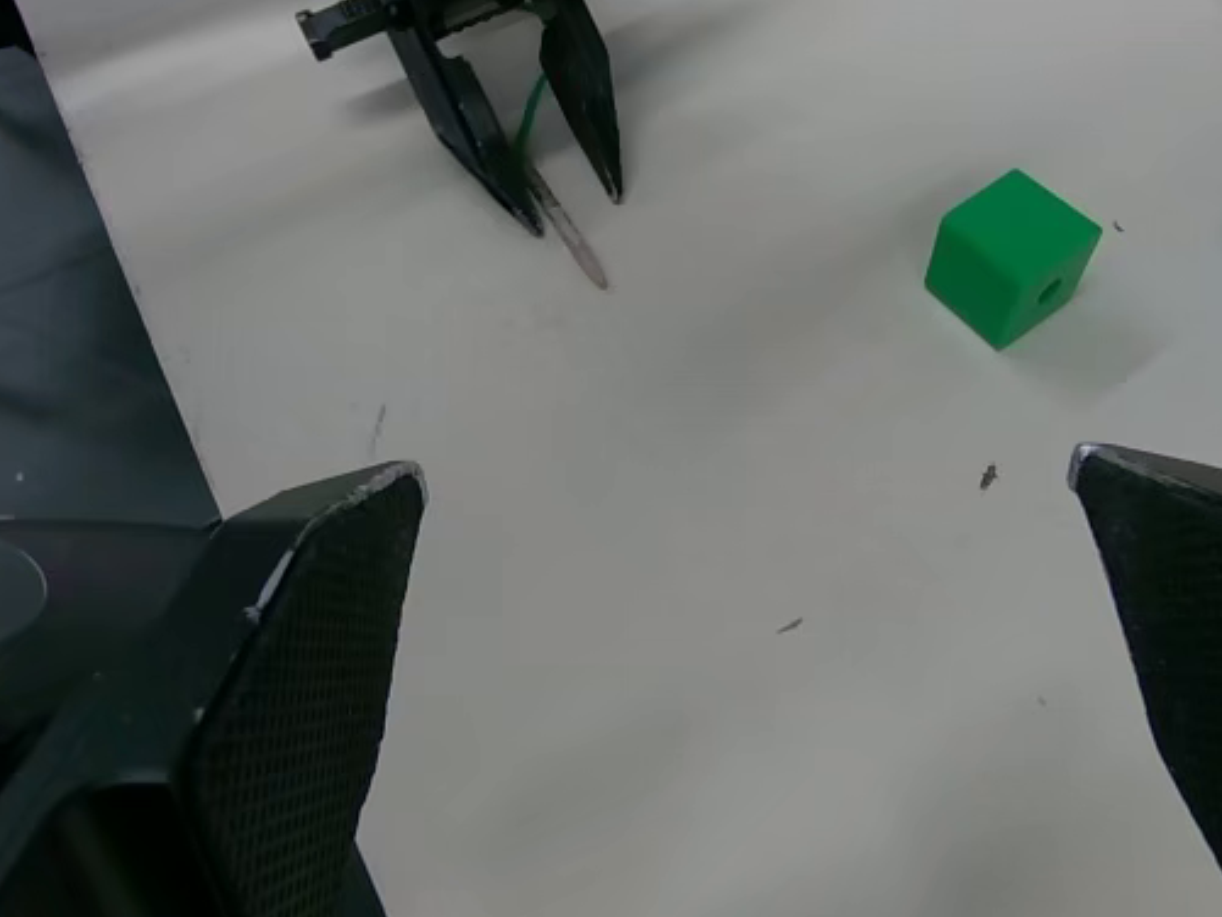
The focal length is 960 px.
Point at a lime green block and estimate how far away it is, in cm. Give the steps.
Pixel: (1013, 249)
Opposite edges: (959, 313), (1060, 197)
Size in pixels = √((1060 − 959)² + (313 − 197)²) = 154 px
True size ≈ 3.8 cm
Depth = focal length × true size ÷ size in pixels = 960 × 3.8 ÷ 154 = 23.7 cm
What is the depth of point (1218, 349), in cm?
24.9
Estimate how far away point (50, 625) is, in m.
0.378
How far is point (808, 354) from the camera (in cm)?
25.4
